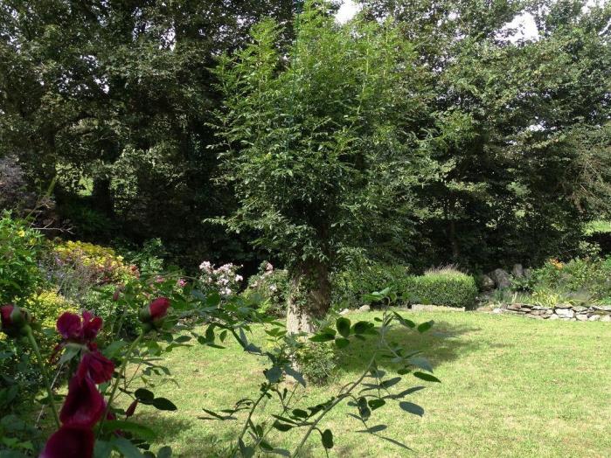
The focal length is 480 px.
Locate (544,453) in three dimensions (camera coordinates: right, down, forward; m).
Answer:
(1.70, 1.60, 3.45)

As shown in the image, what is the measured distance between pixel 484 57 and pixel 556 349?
716cm

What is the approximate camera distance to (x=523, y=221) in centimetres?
1281

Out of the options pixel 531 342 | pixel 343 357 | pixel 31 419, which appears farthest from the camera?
pixel 531 342

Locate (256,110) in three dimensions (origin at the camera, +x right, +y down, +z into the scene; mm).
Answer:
(-494, -1195, 4886)

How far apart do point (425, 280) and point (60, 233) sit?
23.1 ft

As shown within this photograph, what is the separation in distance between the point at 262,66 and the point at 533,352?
501 cm

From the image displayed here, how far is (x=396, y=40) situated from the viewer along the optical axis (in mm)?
5282

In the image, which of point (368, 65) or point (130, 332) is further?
point (130, 332)

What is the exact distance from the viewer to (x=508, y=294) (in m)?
10.6

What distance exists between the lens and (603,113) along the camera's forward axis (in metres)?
12.9

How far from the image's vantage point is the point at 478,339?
7081 mm

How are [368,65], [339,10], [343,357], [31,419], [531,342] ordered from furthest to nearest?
[339,10]
[531,342]
[343,357]
[368,65]
[31,419]

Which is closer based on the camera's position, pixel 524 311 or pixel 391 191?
pixel 391 191

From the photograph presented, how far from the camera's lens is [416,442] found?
355cm

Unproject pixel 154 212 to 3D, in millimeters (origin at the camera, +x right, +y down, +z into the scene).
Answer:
(-3197, -342, 10231)

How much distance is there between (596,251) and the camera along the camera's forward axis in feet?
41.6

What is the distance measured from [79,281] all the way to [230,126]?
257cm

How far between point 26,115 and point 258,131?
6085 mm

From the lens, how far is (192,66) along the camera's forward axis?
30.4 ft

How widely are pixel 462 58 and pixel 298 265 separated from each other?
27.5 feet

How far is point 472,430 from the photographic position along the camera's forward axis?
3.80 m

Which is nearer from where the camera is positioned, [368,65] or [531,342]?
[368,65]
